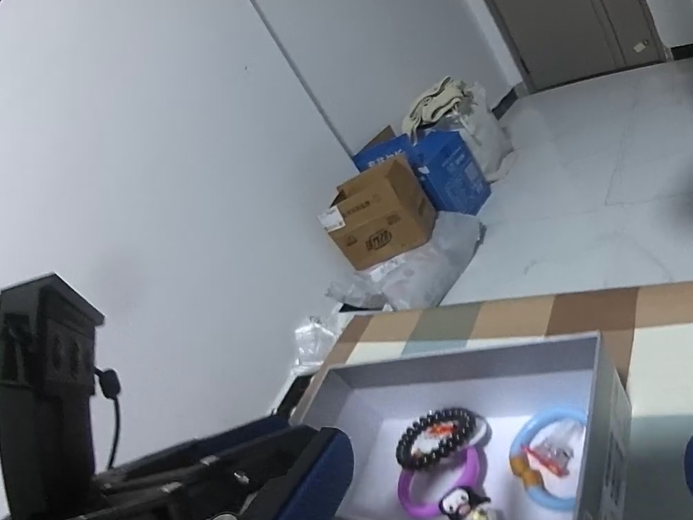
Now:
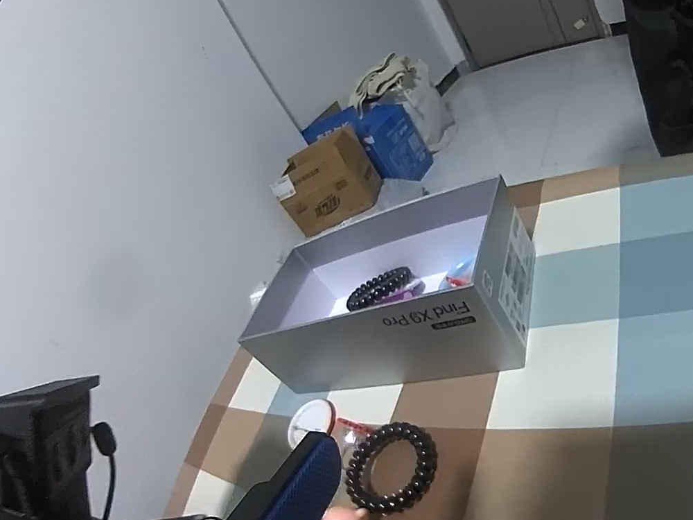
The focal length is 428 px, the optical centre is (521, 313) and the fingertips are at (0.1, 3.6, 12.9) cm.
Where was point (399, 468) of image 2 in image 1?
out of view
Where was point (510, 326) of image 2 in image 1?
out of view
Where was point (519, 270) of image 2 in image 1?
[618, 461]
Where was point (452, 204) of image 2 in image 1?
[537, 354]
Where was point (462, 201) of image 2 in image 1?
[550, 353]
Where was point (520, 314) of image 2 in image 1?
out of view
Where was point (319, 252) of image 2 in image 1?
[365, 375]
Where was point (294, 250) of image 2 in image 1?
[333, 371]
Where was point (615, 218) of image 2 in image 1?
out of view
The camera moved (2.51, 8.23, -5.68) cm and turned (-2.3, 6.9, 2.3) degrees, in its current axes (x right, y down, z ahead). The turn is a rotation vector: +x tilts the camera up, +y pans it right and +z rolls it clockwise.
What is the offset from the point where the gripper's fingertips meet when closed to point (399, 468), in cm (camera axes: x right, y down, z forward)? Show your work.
In image 1: out of view, so can't triangulate
Estimated depth ≈ 21.0 cm
Right of the camera ≈ -6.5 cm
Down from the camera ≈ 8.2 cm
From the fingertips = (right, down, depth) - fingertips = (-6.5, 8.2, 21.0) - (0.1, 3.6, 12.9) = (-6.6, 4.6, 8.1) cm
If I closed now, would that point be between the fingertips? no
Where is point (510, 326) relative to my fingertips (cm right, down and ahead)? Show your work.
In image 1: out of view, so can't triangulate
Estimated depth ≈ 21.6 cm
Right of the camera = (x - centre x) · depth / focal length = (510 - 521) · 21.6 / 428 = -0.6 cm
Down from the camera = (y - centre y) · depth / focal length = (326 - 313) · 21.6 / 428 = 0.7 cm
From the fingertips = (right, down, depth) - fingertips = (-0.6, 0.7, 21.6) - (0.1, 3.6, 12.9) = (-0.7, -2.9, 8.7) cm
If I closed now, would that point be between the fingertips? no
